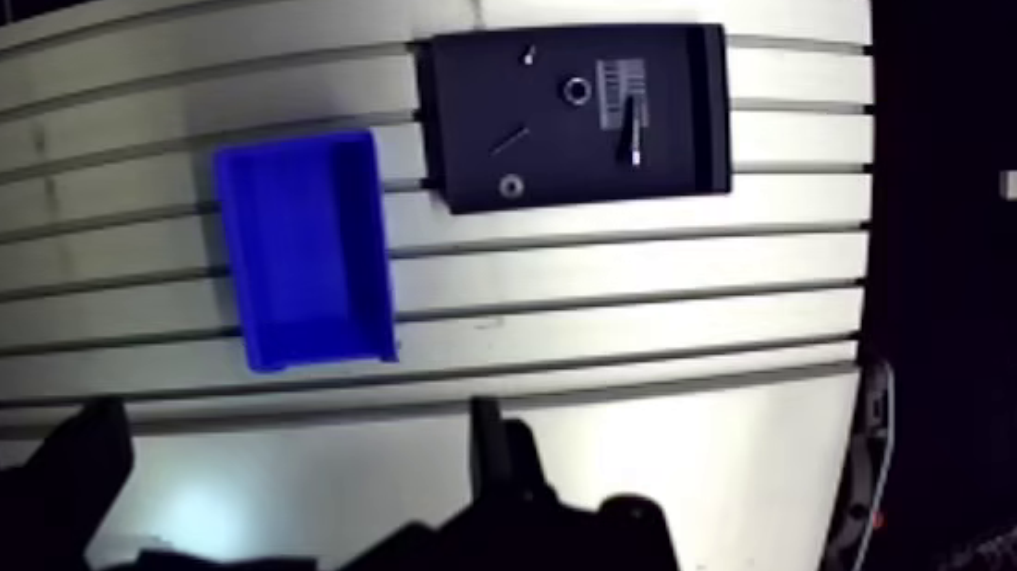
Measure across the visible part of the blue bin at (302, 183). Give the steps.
Actual size: about 16.0 cm
Edge pixels: (292, 140), (320, 360)
Apparent size = sqrt((320 - 292)^2 + (360 - 140)^2) = 222 px
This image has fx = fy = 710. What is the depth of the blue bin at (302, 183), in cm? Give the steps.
Depth = focal length * actual size / apparent size = 710 * 16.0 / 222 = 51.2 cm
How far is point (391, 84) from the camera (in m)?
0.479
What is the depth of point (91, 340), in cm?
55.2
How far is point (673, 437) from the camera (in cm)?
56.7
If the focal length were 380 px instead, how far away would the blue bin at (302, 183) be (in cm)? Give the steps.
Depth = focal length * actual size / apparent size = 380 * 16.0 / 222 = 27.4 cm
